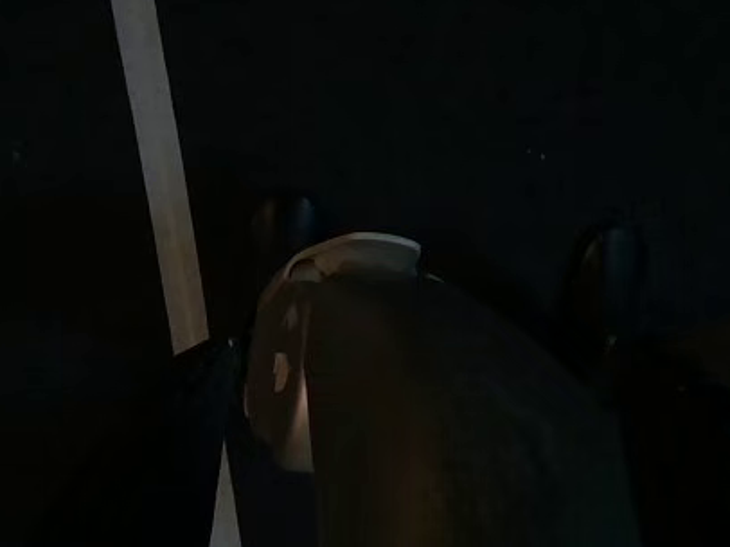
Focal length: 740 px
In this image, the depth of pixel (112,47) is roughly 0.58 metres.
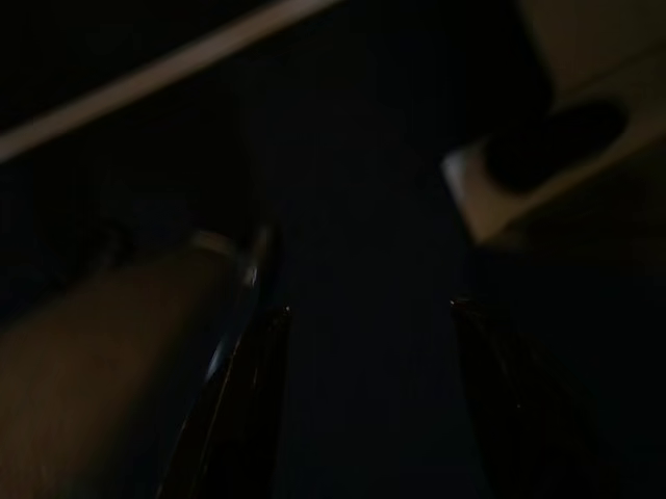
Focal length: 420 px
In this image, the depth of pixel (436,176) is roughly 0.62 metres.
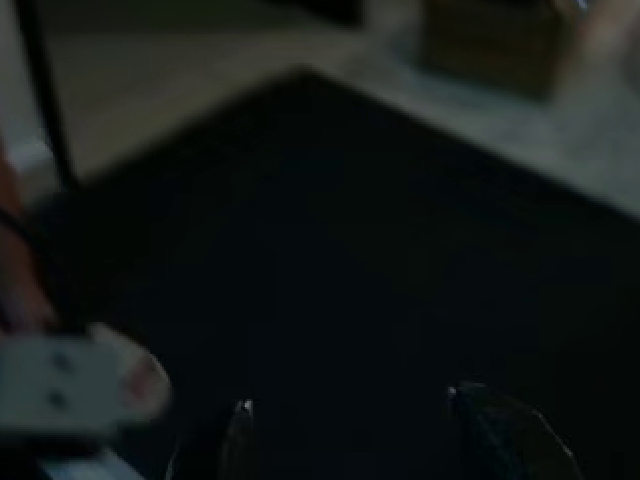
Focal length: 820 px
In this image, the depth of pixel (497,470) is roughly 0.09 metres.
